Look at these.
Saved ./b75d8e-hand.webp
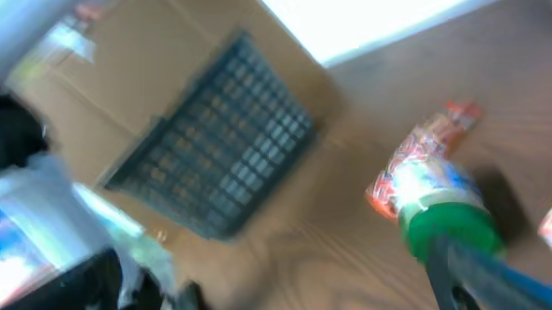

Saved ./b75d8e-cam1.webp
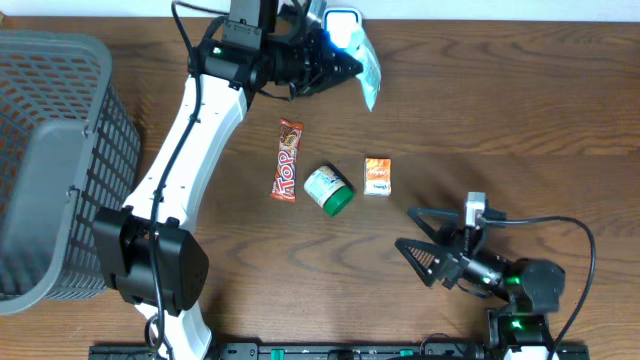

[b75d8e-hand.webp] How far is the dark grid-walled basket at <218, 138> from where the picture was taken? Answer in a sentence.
The distance from the camera to the dark grid-walled basket at <218, 138> is 586 mm.
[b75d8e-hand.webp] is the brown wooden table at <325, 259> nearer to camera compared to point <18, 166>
no
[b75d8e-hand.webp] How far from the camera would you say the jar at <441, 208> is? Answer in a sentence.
The jar at <441, 208> sits 238 mm from the camera.
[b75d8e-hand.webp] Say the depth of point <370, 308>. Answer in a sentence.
Point <370, 308> lies at roughly 295 mm from the camera.
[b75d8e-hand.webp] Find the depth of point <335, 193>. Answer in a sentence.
The distance between the lens and point <335, 193> is 469 mm.
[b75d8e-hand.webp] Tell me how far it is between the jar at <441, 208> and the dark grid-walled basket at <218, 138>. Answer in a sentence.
The jar at <441, 208> and the dark grid-walled basket at <218, 138> sit about 430 mm from each other.
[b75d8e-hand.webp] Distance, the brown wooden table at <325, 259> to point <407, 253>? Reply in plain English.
Straight-line distance, the brown wooden table at <325, 259> to point <407, 253>: 114 mm.
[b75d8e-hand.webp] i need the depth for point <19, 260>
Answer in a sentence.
The camera's distance to point <19, 260> comes out to 310 mm.
